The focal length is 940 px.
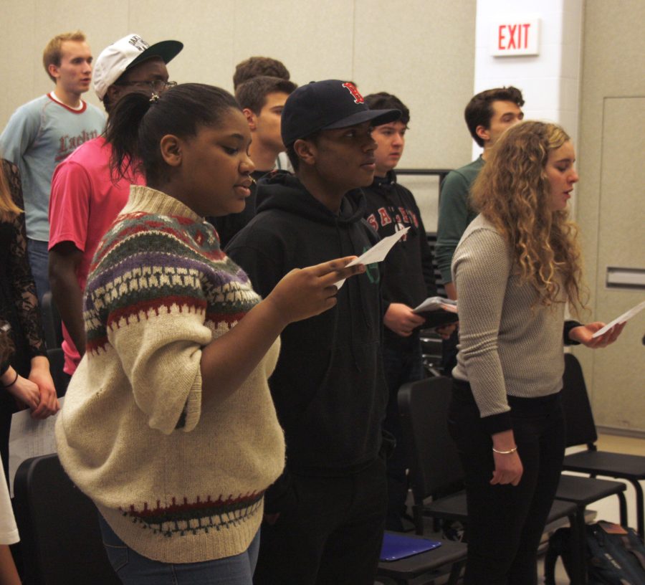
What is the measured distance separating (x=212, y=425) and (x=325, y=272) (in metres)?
0.31

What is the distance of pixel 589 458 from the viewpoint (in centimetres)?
404

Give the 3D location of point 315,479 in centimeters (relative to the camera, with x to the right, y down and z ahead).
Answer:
(-2, 42, 211)

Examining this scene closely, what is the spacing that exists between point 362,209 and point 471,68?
430 centimetres

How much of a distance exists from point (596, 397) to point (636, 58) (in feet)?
7.08

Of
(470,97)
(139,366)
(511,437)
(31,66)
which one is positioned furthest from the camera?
(31,66)

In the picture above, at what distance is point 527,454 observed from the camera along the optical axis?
103 inches

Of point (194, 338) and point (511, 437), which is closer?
point (194, 338)

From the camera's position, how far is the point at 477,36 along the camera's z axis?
5.97 m

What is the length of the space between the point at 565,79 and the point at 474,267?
11.7 ft

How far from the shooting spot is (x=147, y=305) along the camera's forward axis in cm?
142

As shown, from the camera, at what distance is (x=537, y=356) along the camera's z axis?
8.68ft

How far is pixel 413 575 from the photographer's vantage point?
107 inches

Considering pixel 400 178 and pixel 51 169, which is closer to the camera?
pixel 51 169

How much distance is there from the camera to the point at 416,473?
325 cm

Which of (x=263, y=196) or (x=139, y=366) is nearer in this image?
(x=139, y=366)

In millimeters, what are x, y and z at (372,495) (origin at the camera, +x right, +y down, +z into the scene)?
(117, 476, 2195)

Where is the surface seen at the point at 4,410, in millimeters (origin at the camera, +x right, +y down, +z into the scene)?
(-863, 320, 2545)

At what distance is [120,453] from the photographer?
1506 mm

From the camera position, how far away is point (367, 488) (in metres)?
2.18

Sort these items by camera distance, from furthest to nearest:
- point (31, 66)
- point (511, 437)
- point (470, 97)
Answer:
1. point (31, 66)
2. point (470, 97)
3. point (511, 437)

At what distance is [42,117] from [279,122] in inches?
93.7

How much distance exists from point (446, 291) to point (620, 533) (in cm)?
137
